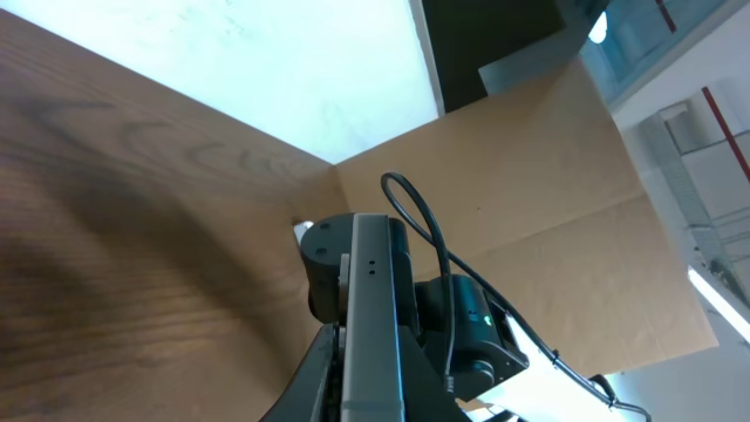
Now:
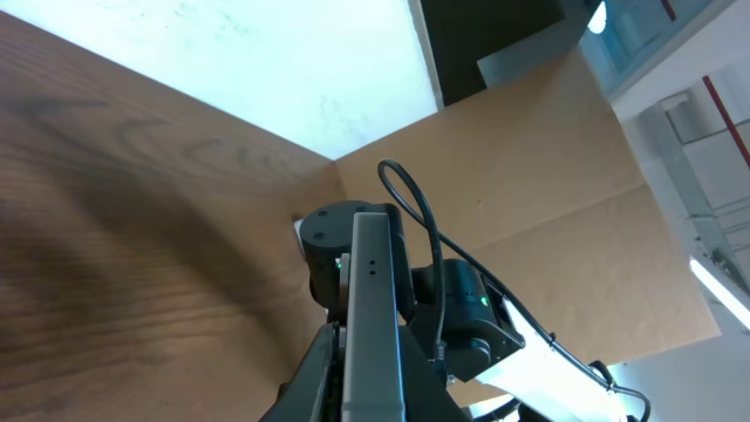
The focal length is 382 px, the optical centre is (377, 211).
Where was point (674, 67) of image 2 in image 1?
[674, 78]
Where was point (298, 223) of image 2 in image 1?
[298, 230]
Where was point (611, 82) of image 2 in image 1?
[611, 91]
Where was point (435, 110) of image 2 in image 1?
[436, 117]
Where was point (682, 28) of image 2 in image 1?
[682, 39]
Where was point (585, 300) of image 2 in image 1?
[583, 309]
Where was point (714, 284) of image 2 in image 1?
[712, 294]
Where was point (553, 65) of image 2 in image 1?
[554, 73]
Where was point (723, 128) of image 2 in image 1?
[722, 139]
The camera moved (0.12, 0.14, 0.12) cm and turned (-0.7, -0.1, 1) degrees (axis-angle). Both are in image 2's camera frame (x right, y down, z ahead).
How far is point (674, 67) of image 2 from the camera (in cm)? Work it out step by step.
In image 1: (674, 78)
Lens distortion: small
With the camera's turn undone = (674, 78) rotated by (0.7, 0.1, -1) degrees = (674, 67)
Parallax in x = 674 - 674 = 0 px, too small to triangulate
Estimated depth ≈ 205.7 cm
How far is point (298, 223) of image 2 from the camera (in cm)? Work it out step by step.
In image 1: (298, 230)
Lens distortion: small
With the camera's turn undone = (298, 230) rotated by (0.7, 0.1, -1) degrees = (299, 227)
Parallax in y = 227 - 223 = 4 px, too small to triangulate
Estimated depth ≈ 76.4 cm
